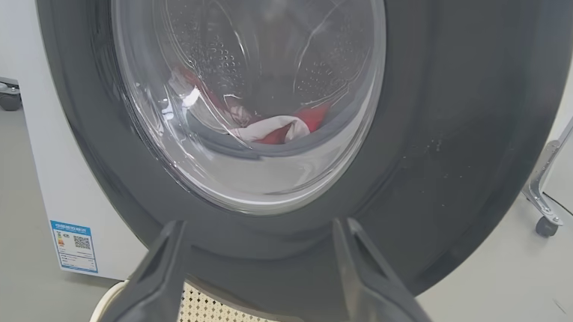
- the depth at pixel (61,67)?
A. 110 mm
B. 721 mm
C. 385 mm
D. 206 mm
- C
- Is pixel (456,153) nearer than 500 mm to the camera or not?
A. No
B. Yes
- B
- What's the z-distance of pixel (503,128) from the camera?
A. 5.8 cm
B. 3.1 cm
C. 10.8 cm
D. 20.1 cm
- D
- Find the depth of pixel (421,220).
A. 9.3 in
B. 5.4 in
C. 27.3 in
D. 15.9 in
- A
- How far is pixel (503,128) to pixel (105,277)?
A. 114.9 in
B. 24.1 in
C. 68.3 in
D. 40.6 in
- B
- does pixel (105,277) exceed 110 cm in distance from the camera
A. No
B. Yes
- A
